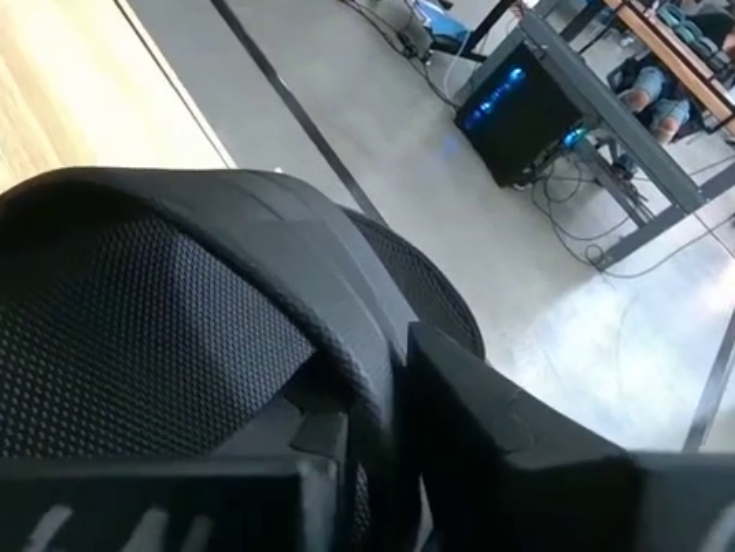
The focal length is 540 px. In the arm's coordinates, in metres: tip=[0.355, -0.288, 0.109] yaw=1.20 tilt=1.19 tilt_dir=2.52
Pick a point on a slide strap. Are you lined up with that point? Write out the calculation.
Slide strap: pixel (282, 261)
Going straight down, the gripper lands at: (244, 465)
Offset right in the picture ~ -0.032 m, after correcting for the viewing angle (in raw pixels, the point is right of the landing spot)
Offset up in the picture ~ -0.002 m
Picture right, in the arm's axes = (cos(yaw), sin(yaw)) = (cos(1.20), sin(1.20)) = (0.362, 0.932)
Picture up, in the arm's axes = (-sin(yaw), cos(yaw)) = (-0.932, 0.362)
Move = offset right * picture right + offset up * picture up = -0.032 * (0.362, 0.932) + (-0.002) * (-0.932, 0.362) = (-0.010, -0.031) m
Target = tip + move = (0.355, -0.288) + (-0.010, -0.031) = (0.345, -0.319) m
Length of the move = sqrt((-0.010)**2 + (-0.031)**2) = 0.033 m
Lined up (within 0.02 m)? 0.033 >= 0.02, so no
